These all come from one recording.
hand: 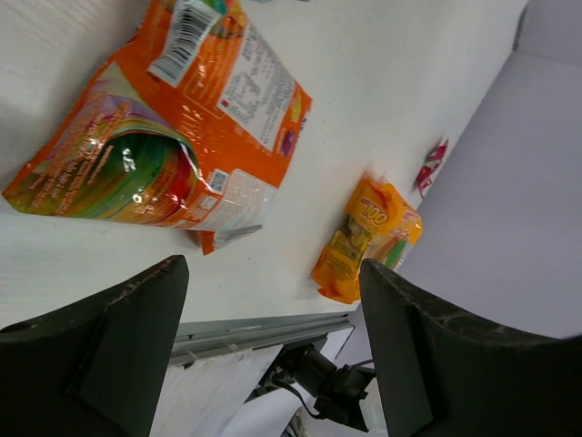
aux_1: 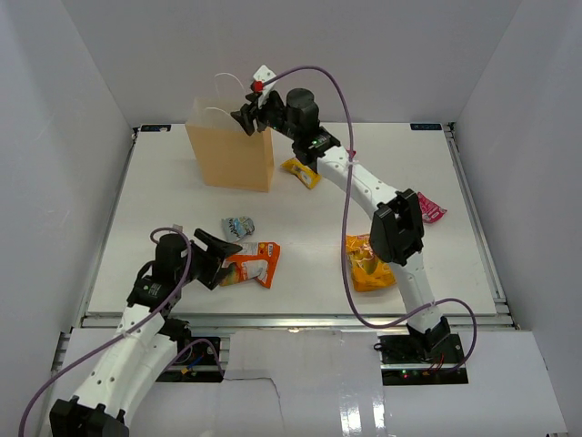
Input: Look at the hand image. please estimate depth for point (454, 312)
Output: 86 mm
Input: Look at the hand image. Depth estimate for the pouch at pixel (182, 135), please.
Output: 157 mm
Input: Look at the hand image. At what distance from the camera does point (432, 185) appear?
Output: 834 mm
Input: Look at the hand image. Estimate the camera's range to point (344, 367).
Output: 579 mm
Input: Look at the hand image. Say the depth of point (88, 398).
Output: 77 mm
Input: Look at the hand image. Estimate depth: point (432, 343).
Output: 73 mm
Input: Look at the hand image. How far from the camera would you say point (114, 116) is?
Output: 144 mm
